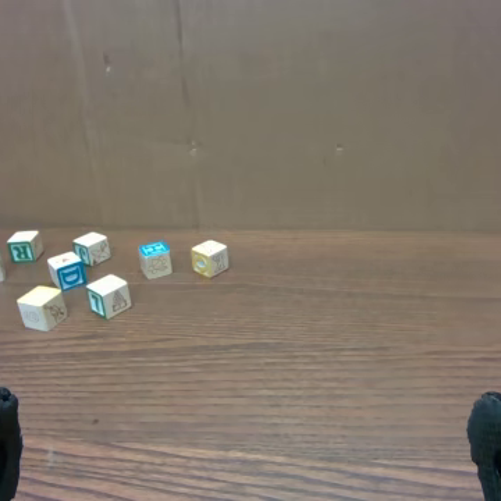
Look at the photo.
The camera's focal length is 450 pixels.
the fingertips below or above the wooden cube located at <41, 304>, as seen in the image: below
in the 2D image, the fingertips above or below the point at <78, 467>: above
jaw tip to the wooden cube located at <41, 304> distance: 39.2 cm
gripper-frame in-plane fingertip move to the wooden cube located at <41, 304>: left: 20.6 cm / down: 15.5 cm
